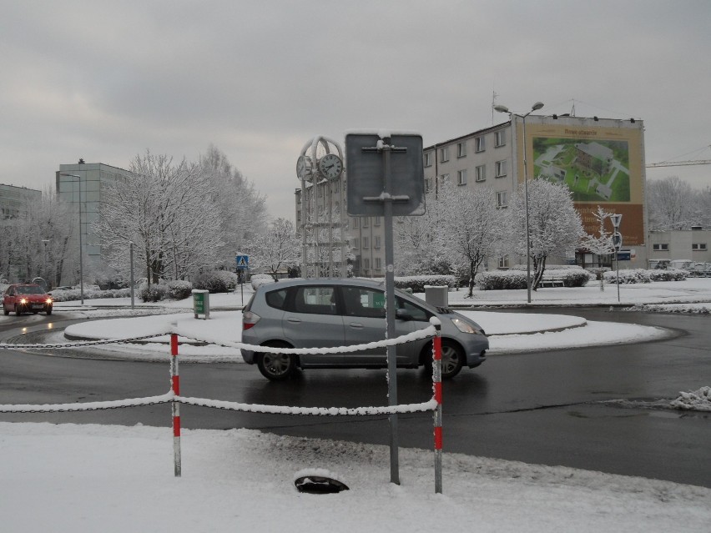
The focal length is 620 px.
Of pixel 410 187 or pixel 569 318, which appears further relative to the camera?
pixel 569 318

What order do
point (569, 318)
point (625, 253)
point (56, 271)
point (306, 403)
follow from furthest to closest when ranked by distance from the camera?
point (56, 271) → point (625, 253) → point (569, 318) → point (306, 403)

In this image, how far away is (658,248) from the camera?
73.1m

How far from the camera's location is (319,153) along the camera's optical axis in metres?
22.2

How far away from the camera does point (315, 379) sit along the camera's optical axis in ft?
34.4

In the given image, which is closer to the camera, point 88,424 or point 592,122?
point 88,424

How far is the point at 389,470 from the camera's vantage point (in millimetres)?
5184

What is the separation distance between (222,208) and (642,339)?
159ft

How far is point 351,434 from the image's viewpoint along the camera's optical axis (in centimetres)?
677

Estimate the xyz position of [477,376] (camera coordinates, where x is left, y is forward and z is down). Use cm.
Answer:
(-208, 1052, 187)

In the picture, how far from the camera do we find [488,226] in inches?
1583

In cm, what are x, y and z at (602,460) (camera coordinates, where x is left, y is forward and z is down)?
(-226, 565, 177)

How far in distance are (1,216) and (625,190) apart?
6864 centimetres

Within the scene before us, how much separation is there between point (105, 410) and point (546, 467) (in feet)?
18.6

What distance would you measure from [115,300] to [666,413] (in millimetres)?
43816

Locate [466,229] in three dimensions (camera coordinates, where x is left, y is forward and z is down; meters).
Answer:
(-7.22, 40.12, -2.38)

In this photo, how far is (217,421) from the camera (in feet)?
24.3

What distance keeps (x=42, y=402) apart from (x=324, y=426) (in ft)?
14.2

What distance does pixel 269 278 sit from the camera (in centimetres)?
5462

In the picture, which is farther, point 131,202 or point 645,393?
point 131,202

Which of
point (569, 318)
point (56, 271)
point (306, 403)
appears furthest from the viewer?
point (56, 271)

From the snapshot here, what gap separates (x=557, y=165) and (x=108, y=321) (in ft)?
152

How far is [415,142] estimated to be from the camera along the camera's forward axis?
501 centimetres
